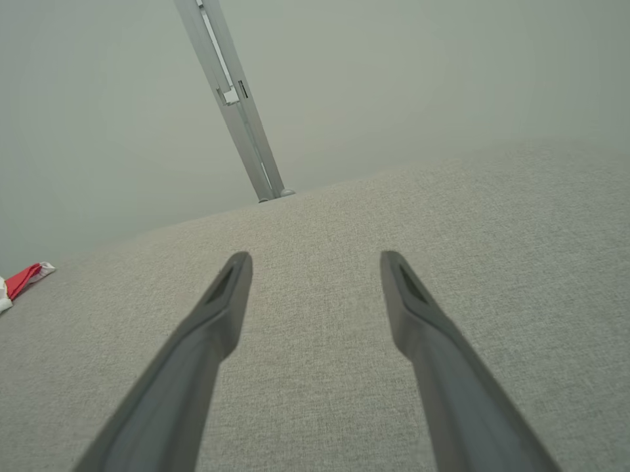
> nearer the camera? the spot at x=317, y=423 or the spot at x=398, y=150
spot at x=317, y=423
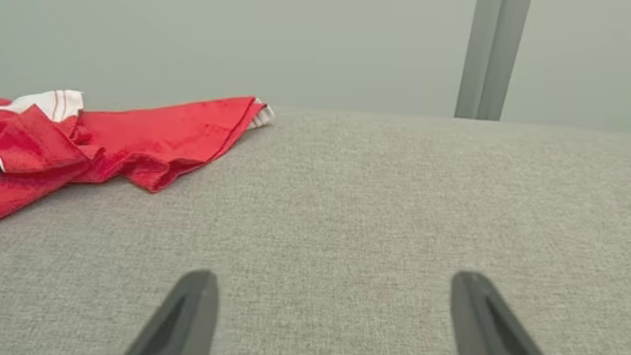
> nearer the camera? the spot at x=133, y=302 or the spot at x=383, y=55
spot at x=133, y=302
